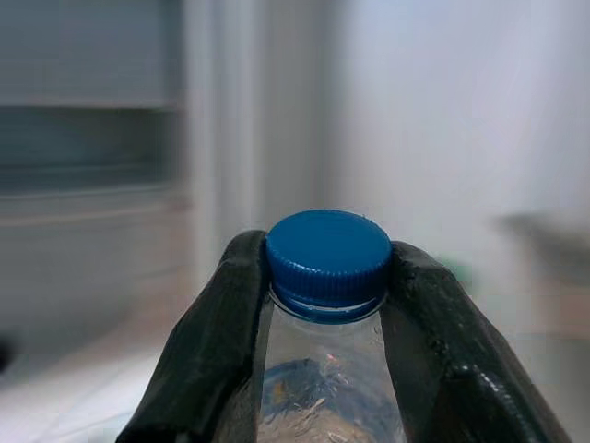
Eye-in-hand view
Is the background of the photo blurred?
Yes, it is.
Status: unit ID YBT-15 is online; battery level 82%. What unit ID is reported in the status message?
The reported unit ID is YBT-15.
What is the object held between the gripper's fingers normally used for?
Holding liquids for drinking
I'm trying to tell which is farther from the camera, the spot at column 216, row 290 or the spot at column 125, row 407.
The spot at column 125, row 407 is deeper.
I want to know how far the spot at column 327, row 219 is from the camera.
94 millimetres.
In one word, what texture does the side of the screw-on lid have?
Ridged
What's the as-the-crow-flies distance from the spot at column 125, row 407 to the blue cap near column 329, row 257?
Somewhere around 368 millimetres.
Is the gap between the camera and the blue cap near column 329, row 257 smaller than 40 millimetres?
no
